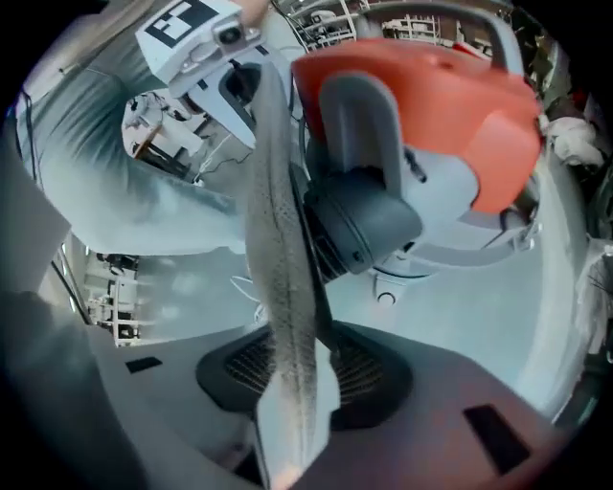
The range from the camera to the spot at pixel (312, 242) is 7.9 centimeters.
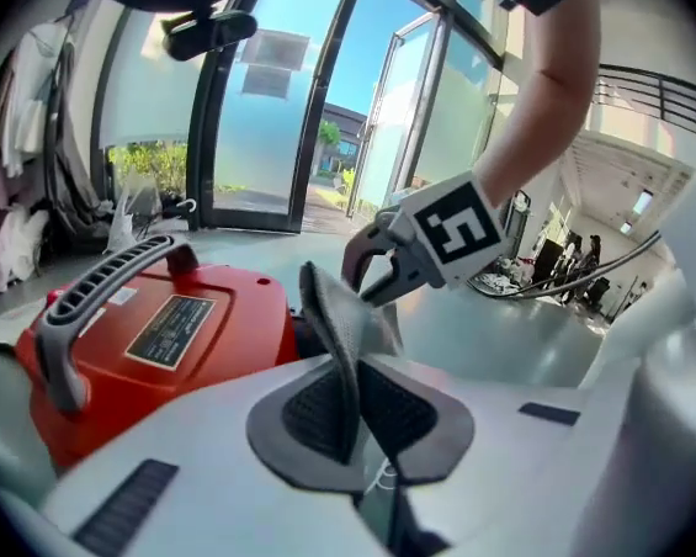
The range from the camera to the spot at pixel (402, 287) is 20.5 centimeters.
